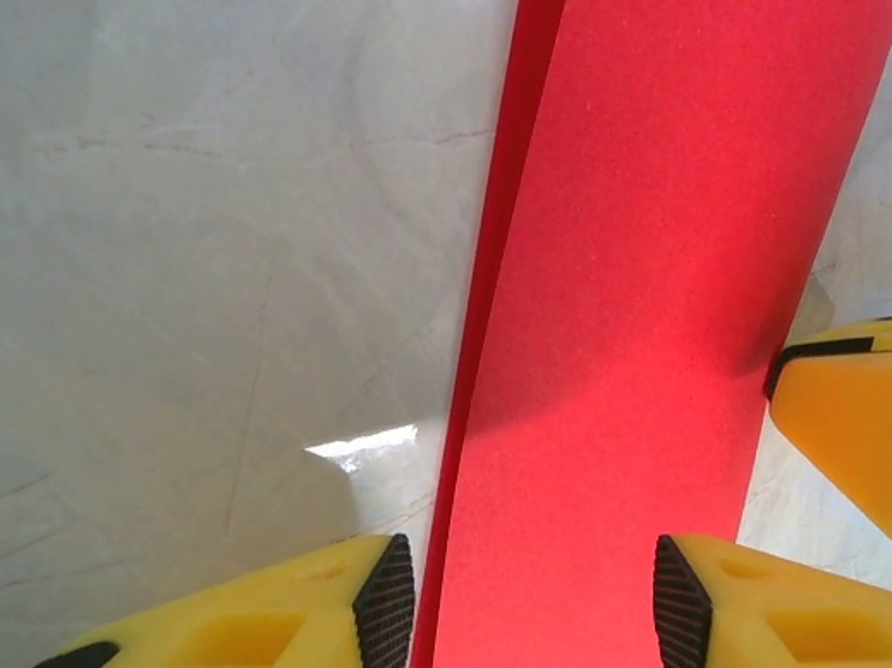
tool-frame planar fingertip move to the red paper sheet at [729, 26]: Right: 3 centimeters, up: 7 centimeters.
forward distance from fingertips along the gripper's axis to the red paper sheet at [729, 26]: 5 centimeters.
